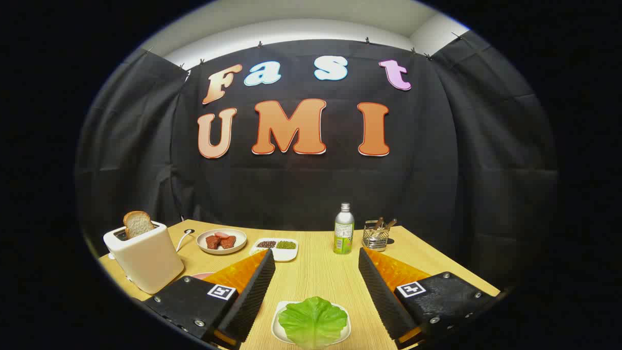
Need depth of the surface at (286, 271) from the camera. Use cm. 42.0cm
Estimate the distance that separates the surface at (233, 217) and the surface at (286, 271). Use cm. 60.6cm
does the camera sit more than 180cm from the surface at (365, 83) No
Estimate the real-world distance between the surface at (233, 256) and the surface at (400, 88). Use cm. 120.5cm
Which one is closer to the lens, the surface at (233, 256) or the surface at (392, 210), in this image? The surface at (233, 256)
